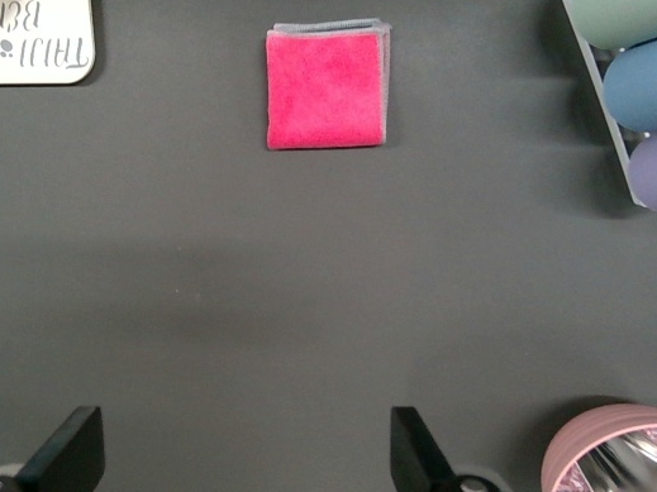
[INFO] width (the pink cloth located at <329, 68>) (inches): 4.6
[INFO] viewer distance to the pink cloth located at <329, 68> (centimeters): 48.3
